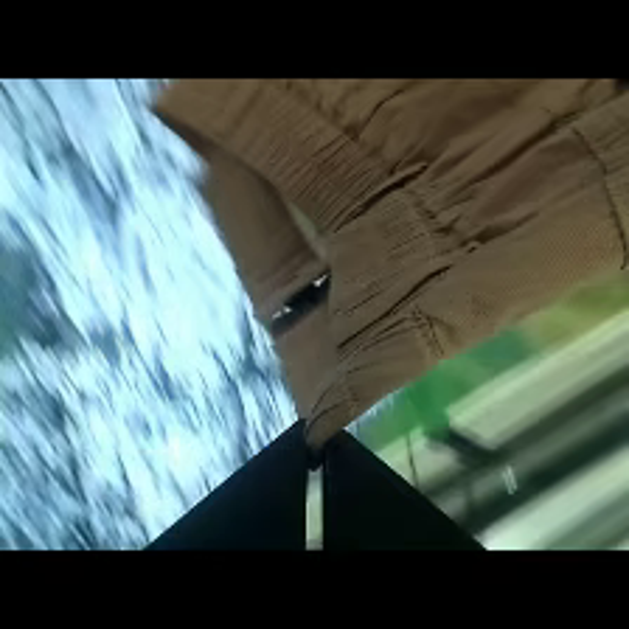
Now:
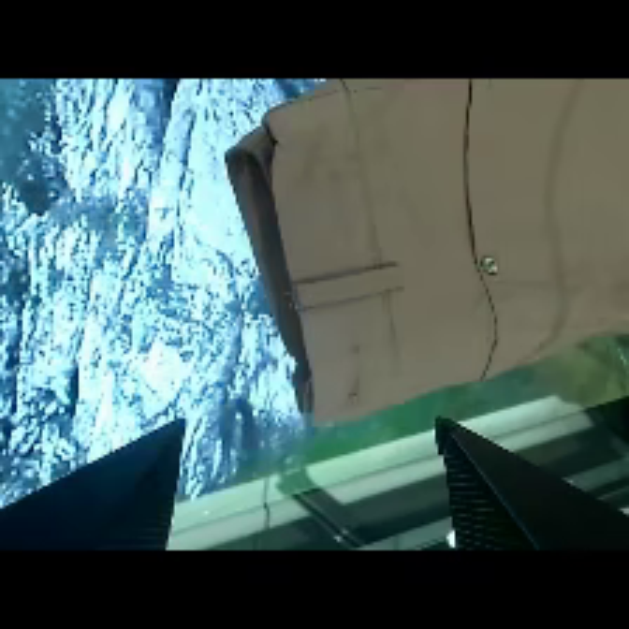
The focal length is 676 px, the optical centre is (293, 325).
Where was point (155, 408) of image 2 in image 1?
[214, 469]
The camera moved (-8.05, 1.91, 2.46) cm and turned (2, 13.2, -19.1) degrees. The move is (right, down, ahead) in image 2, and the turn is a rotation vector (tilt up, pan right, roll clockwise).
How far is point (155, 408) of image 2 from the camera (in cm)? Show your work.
Match in image 1: (214, 469)
Lens distortion: small
With the camera's turn undone = (214, 469) rotated by (-2, -13.2, 19.1) degrees = (-1, 440)
Shift in x = -1 - 155 = -156 px
Pixels from centre = -1 - 293 = -294 px
Depth = (focal length · move right - pixels from centre · move ahead) / shift = (676 · (-8.05) - (-294) · 2.46) / (-156) = (-5441.8 - (-723.24)) / (-156) = -4718.56 / (-156) = 30.2 cm
